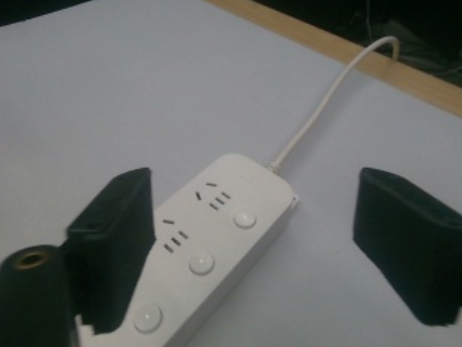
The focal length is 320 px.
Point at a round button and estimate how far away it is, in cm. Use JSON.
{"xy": [148, 318], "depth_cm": 17.1}
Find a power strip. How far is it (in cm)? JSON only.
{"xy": [219, 220], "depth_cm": 21.2}
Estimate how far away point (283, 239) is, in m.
0.239
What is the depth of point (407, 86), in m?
0.370
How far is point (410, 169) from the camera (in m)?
0.284
